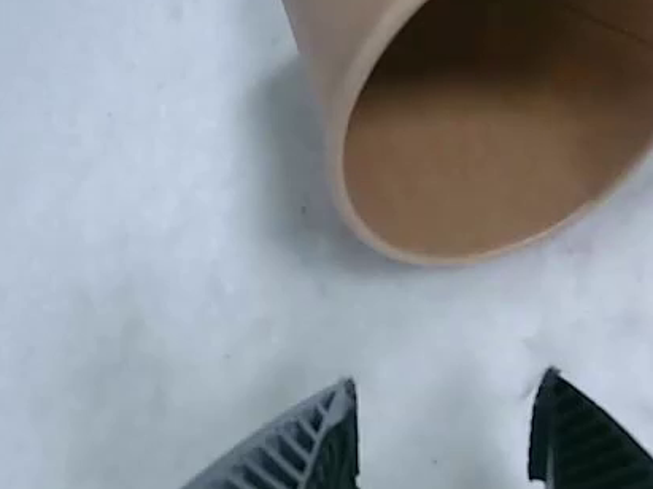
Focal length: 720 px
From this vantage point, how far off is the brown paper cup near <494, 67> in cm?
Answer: 17.5 centimeters.
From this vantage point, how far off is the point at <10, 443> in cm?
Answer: 18.7 centimeters.
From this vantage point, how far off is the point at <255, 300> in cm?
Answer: 17.5 centimeters.
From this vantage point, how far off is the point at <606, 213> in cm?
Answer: 15.1 centimeters.
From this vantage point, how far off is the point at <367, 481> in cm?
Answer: 15.1 centimeters.
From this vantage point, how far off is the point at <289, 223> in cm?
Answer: 18.0 centimeters.
